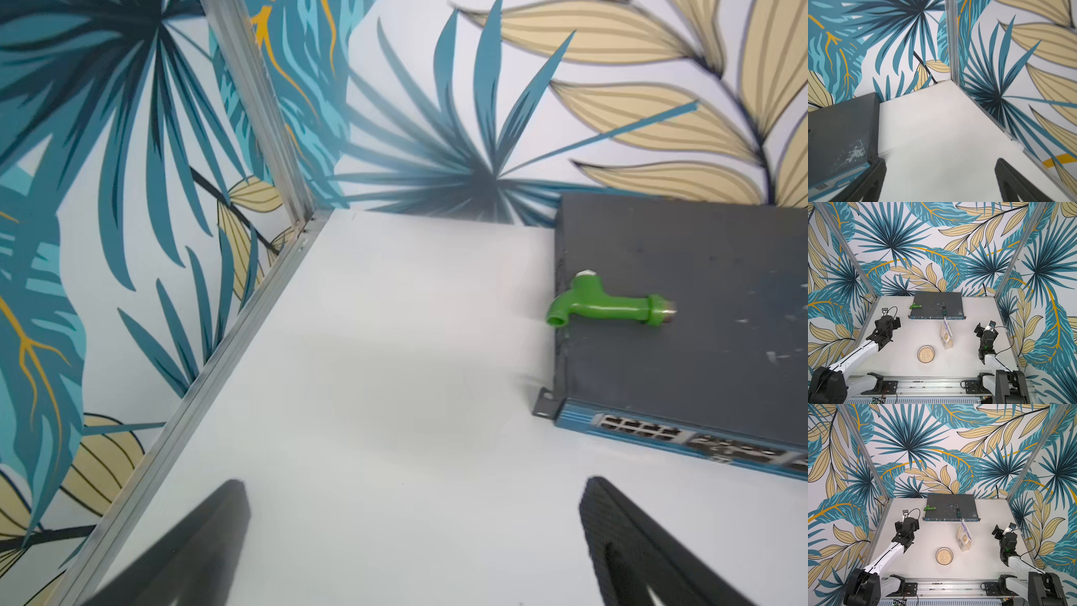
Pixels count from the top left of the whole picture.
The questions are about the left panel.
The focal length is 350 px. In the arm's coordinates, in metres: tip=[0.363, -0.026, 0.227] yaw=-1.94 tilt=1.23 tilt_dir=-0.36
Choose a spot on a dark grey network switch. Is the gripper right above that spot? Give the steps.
Dark grey network switch: pixel (722, 320)
Where the gripper would land: (422, 586)
Gap right in the image ≈ 0.281 m
Gap up in the image ≈ 0.173 m
Image right, in the arm's axes = (cos(yaw), sin(yaw)) = (cos(-1.94), sin(-1.94)) = (-0.361, -0.933)
Image up, in the arm's axes = (-sin(yaw), cos(yaw)) = (0.933, -0.361)
Move = gap right · image right + gap up · image up = 0.281 · (-0.361, -0.933) + 0.173 · (0.933, -0.361) = (0.060, -0.325) m
Goal = tip + move = (0.363, -0.026) + (0.060, -0.325) = (0.423, -0.351) m
Length of the move = √(0.060² + (-0.325)²) = 0.330 m
Lined up (within 0.02 m)? 0.330 ≥ 0.02, so no
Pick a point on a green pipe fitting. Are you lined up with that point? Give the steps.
Green pipe fitting: pixel (608, 308)
Where the gripper would land: (422, 586)
Gap right in the image ≈ 0.175 m
Gap up in the image ≈ 0.179 m
Image right, in the arm's axes = (cos(yaw), sin(yaw)) = (cos(-1.94), sin(-1.94)) = (-0.361, -0.933)
Image up, in the arm's axes = (-sin(yaw), cos(yaw)) = (0.933, -0.361)
Move = gap right · image right + gap up · image up = 0.175 · (-0.361, -0.933) + 0.179 · (0.933, -0.361) = (0.104, -0.228) m
Goal = tip + move = (0.363, -0.026) + (0.104, -0.228) = (0.467, -0.254) m
Length of the move = √(0.104² + (-0.228)²) = 0.251 m
Lined up (within 0.02 m)? 0.251 ≥ 0.02, so no
